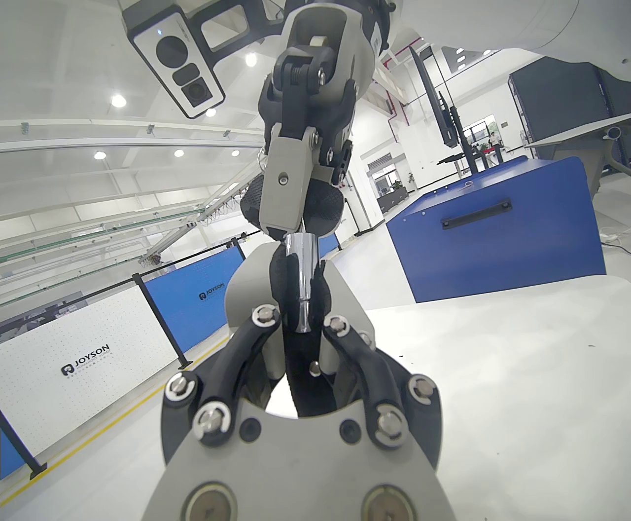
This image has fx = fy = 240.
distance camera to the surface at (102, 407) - 210 centimetres
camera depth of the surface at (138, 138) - 370 centimetres
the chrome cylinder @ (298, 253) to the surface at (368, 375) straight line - 6 centimetres
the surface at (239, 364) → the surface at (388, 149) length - 858 centimetres
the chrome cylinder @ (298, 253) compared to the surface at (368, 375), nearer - the surface at (368, 375)
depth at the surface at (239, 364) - 7 centimetres
